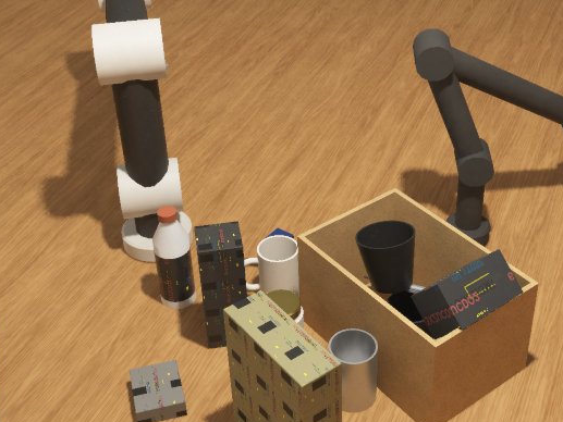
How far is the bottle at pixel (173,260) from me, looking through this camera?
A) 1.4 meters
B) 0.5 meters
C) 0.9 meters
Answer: A) 1.4 meters
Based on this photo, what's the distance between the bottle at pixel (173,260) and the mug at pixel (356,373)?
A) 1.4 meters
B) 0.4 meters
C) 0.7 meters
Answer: B) 0.4 meters
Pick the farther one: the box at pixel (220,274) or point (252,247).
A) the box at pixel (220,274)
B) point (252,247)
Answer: B) point (252,247)
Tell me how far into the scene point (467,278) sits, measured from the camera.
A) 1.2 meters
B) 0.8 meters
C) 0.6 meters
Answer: A) 1.2 meters
